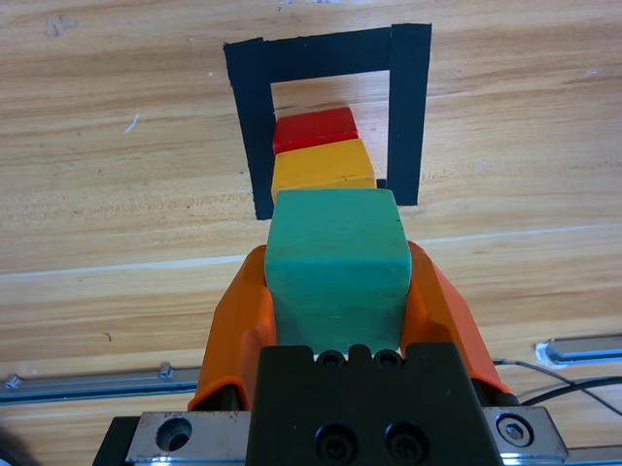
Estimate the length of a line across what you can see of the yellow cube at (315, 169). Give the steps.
Actual span ~ 4.0 cm
Opposite edges: (273, 175), (370, 162)
Apparent span = sqrt((370 - 273)**2 + (175 - 162)**2) = 98 px
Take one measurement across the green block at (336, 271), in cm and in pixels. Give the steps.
Actual span ~ 4.1 cm
Opposite edges: (265, 273), (410, 269)
Apparent span = sqrt((410 - 265)**2 + (273 - 269)**2) = 145 px
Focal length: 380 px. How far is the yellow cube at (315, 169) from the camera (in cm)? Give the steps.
Distance = focal length * actual span / apparent span = 380 * 4.0 / 98 = 15.5 cm
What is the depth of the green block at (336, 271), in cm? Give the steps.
Distance = focal length * actual span / apparent span = 380 * 4.1 / 145 = 10.7 cm
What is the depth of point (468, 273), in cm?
27.6
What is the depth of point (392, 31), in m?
0.187
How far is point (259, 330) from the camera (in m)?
0.099
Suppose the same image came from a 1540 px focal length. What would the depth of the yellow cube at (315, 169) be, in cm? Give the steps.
Distance = focal length * actual span / apparent span = 1540 * 4.0 / 98 = 62.9 cm
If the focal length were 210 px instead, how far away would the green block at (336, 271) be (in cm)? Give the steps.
Distance = focal length * actual span / apparent span = 210 * 4.1 / 145 = 5.9 cm
